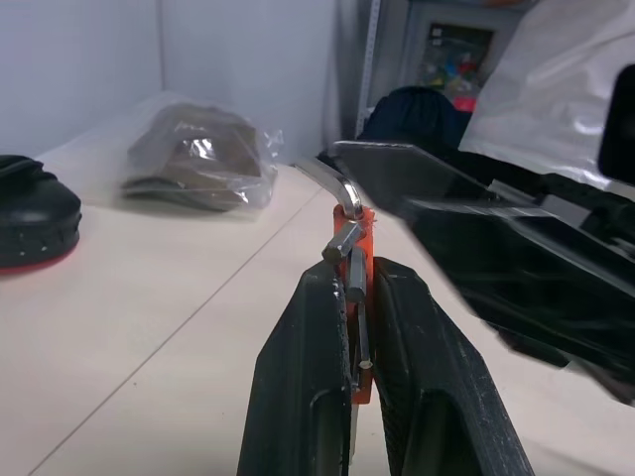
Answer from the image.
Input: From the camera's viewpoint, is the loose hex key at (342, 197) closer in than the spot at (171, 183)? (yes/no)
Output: Yes
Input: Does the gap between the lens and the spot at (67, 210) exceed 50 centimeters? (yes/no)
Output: No
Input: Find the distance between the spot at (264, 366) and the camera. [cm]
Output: 6.4 centimeters
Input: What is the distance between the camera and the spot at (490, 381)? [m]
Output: 0.063 meters
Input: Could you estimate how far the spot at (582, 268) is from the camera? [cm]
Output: 7.4 centimeters
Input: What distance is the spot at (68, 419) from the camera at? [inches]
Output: 9.0 inches
